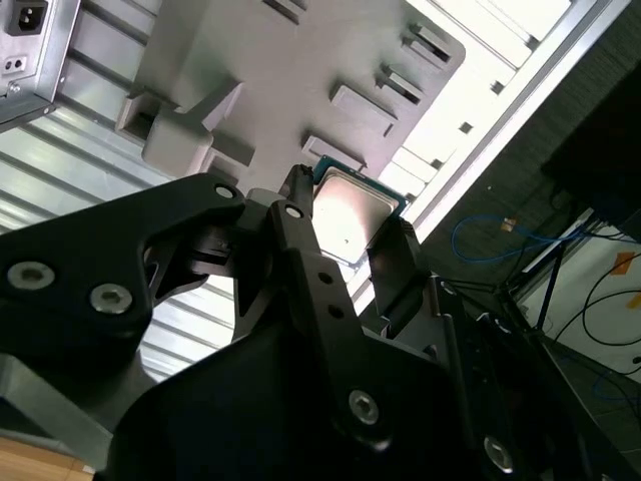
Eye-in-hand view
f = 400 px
Along the camera's viewing axis, the surface at (115, 275) is 3 inches out.
The depth of the surface at (28, 178) is 14 inches.
The camera sees the surface at (535, 118) at a depth of 47 inches.
The distance from the camera to the surface at (404, 108) is 13 inches.
Weighing the surface at (242, 421) against the surface at (400, 58) for camera distance, the nearer is the surface at (242, 421).
The range from the camera to the surface at (204, 104) is 10 inches.
